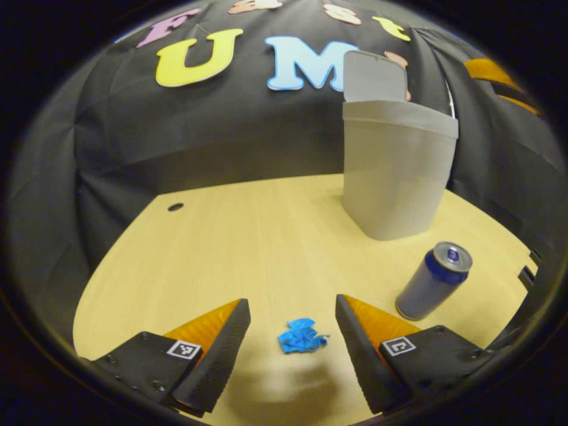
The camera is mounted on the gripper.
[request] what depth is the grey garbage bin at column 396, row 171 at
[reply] 27.0 centimeters
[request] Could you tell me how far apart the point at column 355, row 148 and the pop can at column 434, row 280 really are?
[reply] 31.8 centimeters
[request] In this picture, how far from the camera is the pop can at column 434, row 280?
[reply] 14.2 centimeters
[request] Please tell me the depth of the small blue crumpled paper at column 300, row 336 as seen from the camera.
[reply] 17.9 centimeters
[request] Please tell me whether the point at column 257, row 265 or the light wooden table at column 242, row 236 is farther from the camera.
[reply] The light wooden table at column 242, row 236
